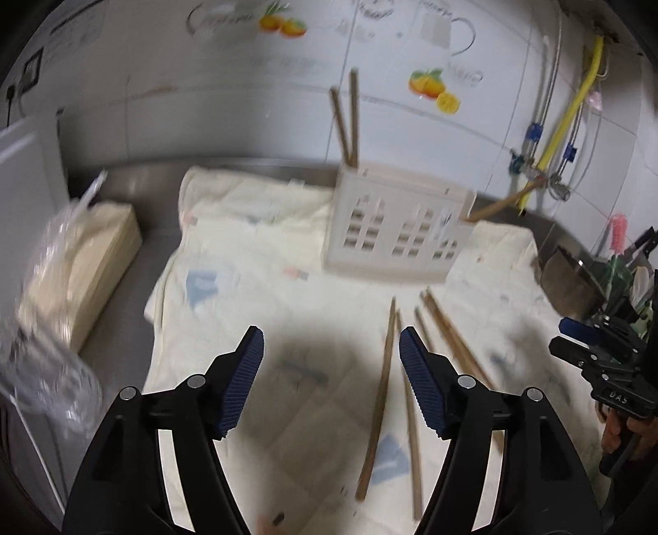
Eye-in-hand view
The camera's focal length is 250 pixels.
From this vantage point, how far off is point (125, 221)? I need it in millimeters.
I'd estimate 267 mm.
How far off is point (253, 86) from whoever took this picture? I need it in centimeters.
The depth is 27.0 cm.
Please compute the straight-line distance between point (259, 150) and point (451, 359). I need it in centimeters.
Just about 37.8 cm.
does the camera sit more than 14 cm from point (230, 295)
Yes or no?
yes
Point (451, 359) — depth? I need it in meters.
It's about 0.256 m away.
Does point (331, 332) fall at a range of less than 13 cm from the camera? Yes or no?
no
